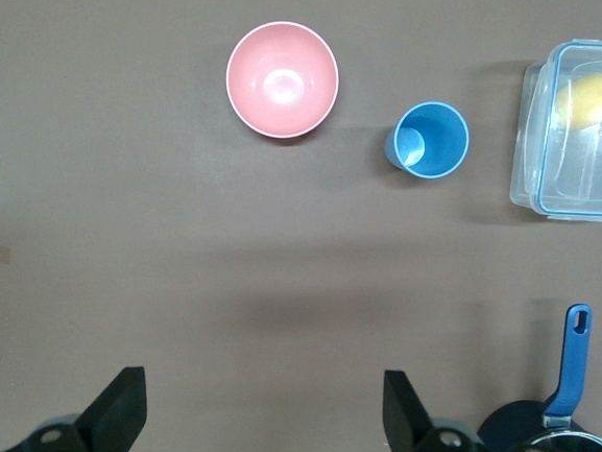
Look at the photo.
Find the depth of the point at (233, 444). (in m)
0.596 meters
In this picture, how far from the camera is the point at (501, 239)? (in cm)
57.1 centimeters
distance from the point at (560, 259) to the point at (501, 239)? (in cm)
9.3 centimeters
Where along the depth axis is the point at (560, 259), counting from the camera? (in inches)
22.7 inches
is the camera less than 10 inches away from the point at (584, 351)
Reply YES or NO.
NO
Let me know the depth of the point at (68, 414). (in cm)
58.4 centimeters
